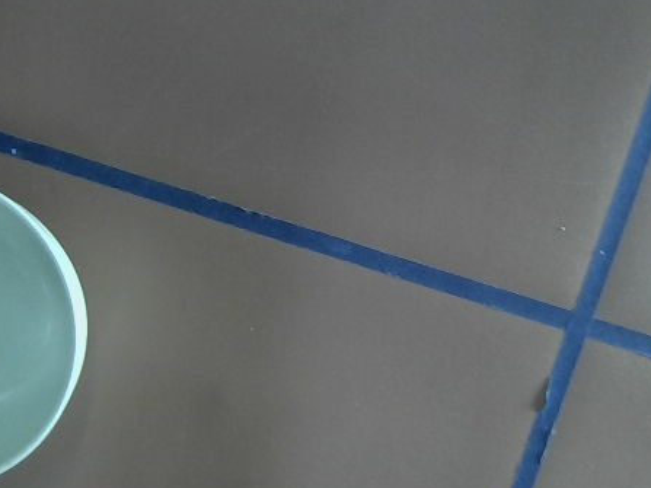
distance from camera to point column 278, row 18, in centimetres? A rough figure will do. Answer in a sentence.
Measured from the camera, point column 278, row 18 is 33 cm away.
Looking at this photo, what's the depth of point column 367, row 417, in centimetres? A rough figure will do. Answer in a sentence.
The distance between the lens and point column 367, row 417 is 33 cm.
What's the distance from my viewpoint to point column 350, row 289, in centimetres? A rough figure will do. Answer in a sentence.
The picture puts point column 350, row 289 at a depth of 33 cm.
Give me the range from the camera to point column 482, row 79. Give it in centimetres. A rough figure will do. Answer in a sentence.
From the lens, point column 482, row 79 is about 33 cm away.
